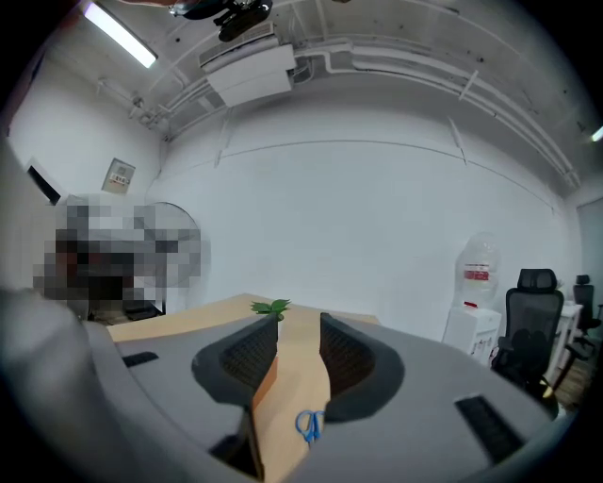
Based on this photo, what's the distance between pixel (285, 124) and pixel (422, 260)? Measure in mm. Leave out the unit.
1714
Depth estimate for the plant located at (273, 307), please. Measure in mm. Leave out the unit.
526
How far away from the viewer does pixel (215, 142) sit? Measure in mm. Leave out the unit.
1426
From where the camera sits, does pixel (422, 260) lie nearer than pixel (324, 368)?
nope
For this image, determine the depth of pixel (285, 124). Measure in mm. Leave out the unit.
1202
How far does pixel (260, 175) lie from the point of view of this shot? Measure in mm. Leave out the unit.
1172
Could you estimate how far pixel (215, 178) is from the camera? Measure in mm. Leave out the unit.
1321
